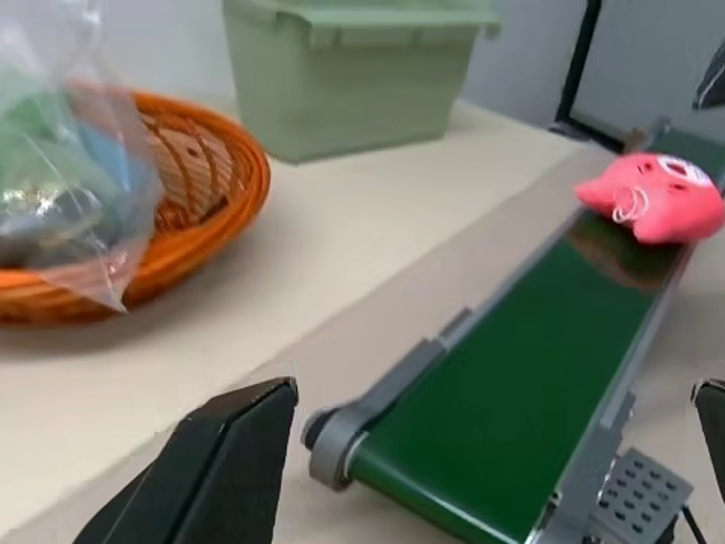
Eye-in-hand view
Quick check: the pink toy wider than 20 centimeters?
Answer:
No.
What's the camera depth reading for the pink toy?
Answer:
Approximately 38 centimeters.
